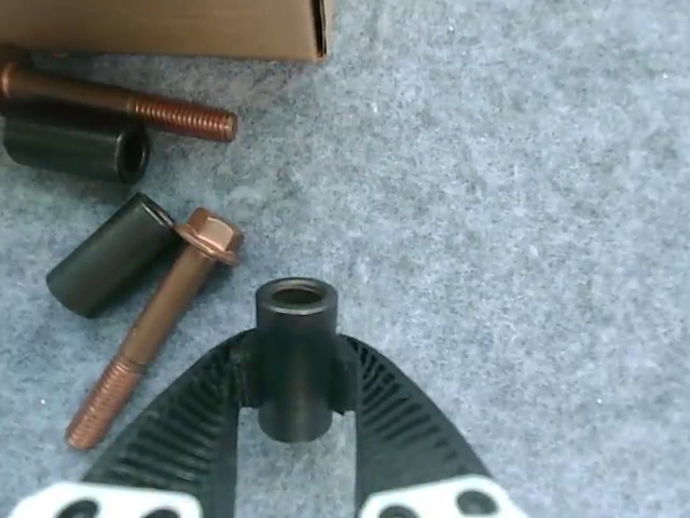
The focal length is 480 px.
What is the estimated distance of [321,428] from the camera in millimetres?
116

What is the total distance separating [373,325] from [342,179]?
1.74 inches

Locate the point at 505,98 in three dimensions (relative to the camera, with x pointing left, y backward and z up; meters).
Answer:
(-0.045, -0.144, 0.047)

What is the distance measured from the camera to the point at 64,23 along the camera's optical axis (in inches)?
5.13

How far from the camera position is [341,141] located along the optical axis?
146 mm

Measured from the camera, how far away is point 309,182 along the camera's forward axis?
146 mm

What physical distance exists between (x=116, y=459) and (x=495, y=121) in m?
0.127

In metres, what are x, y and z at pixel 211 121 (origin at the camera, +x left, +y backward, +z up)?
(0.041, -0.142, 0.040)

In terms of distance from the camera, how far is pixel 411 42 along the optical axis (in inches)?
5.78

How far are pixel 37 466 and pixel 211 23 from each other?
0.440 ft

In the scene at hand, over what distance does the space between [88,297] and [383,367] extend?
0.083 metres

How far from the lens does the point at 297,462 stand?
0.452ft

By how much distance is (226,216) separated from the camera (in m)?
0.146

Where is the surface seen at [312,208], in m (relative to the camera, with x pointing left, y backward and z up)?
(0.012, -0.145, 0.015)

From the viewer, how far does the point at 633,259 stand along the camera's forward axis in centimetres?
13.9

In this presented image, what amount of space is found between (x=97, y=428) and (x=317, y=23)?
0.409 feet

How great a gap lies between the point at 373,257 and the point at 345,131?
39 millimetres

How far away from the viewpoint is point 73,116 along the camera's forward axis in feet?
0.454
